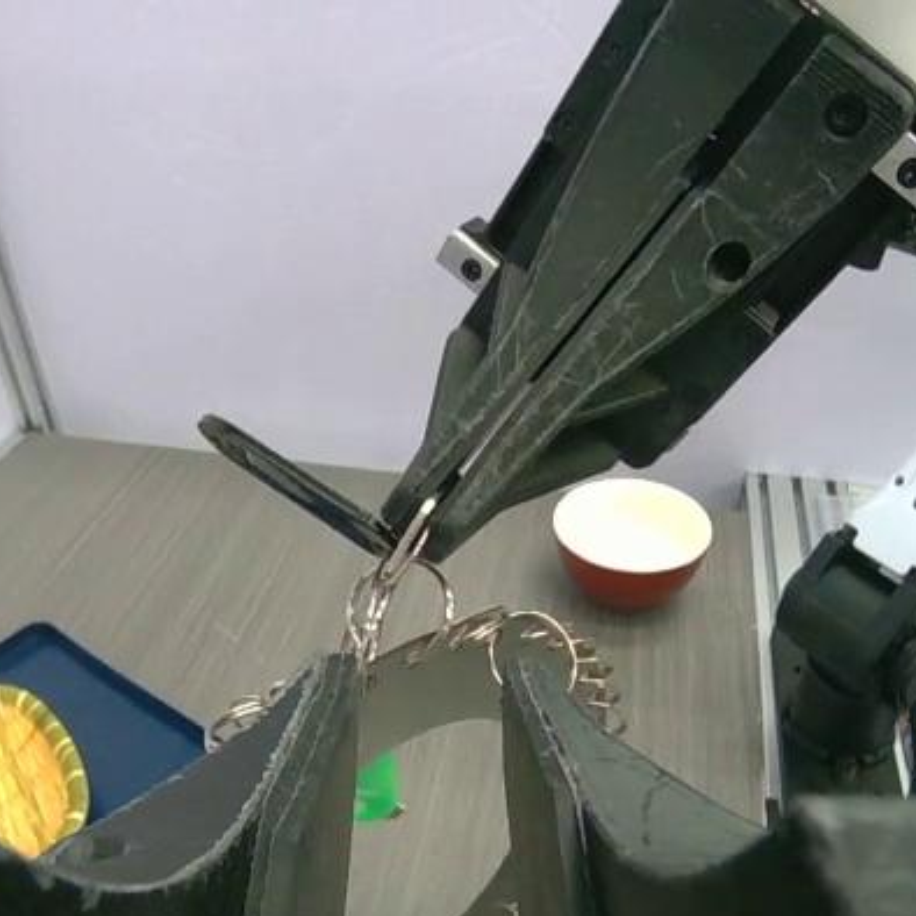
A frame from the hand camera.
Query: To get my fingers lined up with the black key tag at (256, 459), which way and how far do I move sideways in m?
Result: 0.034 m left.
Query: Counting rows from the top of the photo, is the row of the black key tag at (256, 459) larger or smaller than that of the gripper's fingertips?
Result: Smaller.
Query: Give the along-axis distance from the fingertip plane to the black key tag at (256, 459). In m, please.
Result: ~0.049 m.
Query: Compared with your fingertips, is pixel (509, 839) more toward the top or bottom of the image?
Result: Bottom.
